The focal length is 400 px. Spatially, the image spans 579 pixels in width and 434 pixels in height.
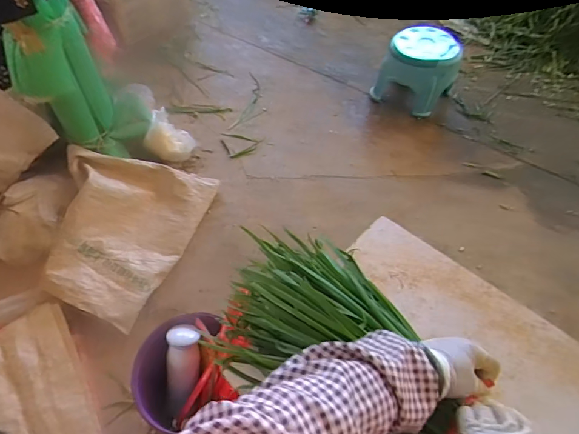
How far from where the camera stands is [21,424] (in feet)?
2.575

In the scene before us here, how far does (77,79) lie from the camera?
3.244ft

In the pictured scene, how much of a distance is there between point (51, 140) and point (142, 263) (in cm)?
51.7

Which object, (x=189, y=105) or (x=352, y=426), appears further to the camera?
(x=189, y=105)

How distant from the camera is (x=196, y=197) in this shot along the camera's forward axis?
110.7 centimetres

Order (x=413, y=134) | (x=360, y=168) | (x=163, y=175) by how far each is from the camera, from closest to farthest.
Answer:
(x=163, y=175) < (x=360, y=168) < (x=413, y=134)

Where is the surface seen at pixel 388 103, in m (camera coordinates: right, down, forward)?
(0.346, -0.400, 1.434)

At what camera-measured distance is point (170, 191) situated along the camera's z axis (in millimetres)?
1109

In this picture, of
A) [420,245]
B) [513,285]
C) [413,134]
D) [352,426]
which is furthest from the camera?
[413,134]

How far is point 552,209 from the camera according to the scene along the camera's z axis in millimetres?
1095

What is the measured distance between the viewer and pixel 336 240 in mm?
1079

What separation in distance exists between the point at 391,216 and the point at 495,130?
0.483m

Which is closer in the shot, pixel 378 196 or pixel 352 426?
pixel 352 426

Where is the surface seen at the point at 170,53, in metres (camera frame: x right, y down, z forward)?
(-0.497, -0.682, 1.632)

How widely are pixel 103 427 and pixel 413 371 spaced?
26.90 inches

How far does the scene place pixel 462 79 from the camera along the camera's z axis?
1.486 m

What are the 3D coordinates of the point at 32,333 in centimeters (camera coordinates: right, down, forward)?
(-59.4, 26.9, 88.0)

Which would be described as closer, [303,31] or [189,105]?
[189,105]

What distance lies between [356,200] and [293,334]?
0.660m

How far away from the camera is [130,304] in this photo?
3.020ft

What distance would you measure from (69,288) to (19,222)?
0.867 ft

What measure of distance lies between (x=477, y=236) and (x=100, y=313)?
0.977 meters

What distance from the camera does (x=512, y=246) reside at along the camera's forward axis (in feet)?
3.501
